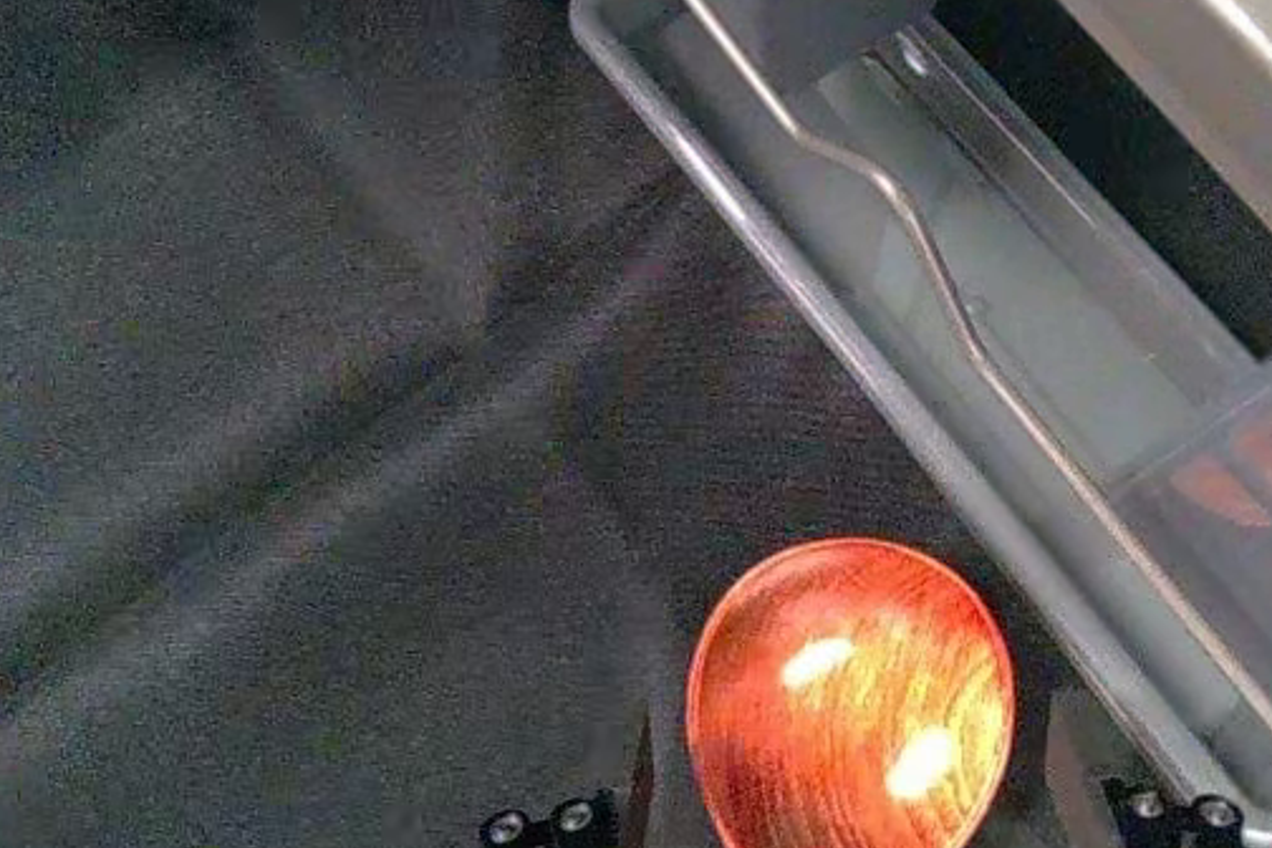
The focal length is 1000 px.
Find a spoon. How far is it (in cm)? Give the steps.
Location: (849, 725)
Edge pixels: (698, 781), (1014, 684)
Apparent size = sqrt((1014 - 698)^2 + (781 - 684)^2) = 331 px
Physical size ≈ 6.2 cm
Distance = focal length * physical size / apparent size = 1000 * 6.2 / 331 = 18.7 cm
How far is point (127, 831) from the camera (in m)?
0.203
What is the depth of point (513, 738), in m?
0.203
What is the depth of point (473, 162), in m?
0.242
